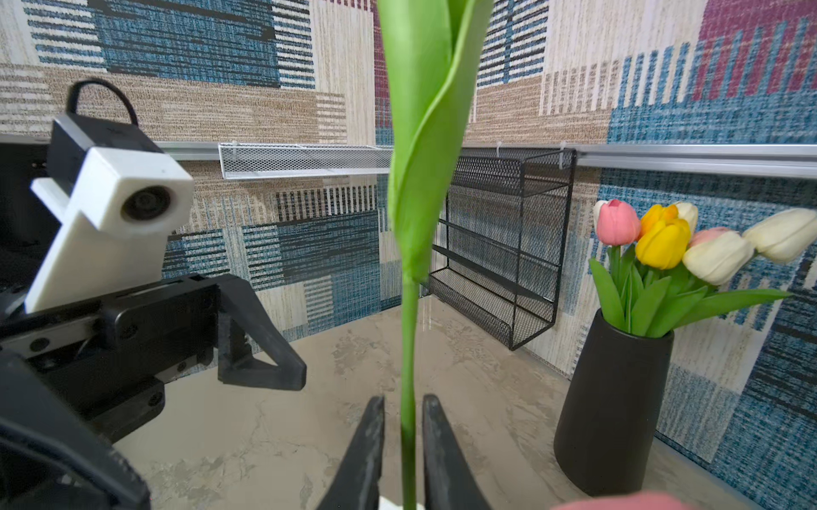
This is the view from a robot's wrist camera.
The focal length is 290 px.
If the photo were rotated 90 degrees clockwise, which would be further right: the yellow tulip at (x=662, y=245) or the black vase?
The yellow tulip.
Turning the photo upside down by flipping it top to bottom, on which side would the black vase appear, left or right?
Right.
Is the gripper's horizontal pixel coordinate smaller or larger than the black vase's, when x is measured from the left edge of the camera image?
Smaller.
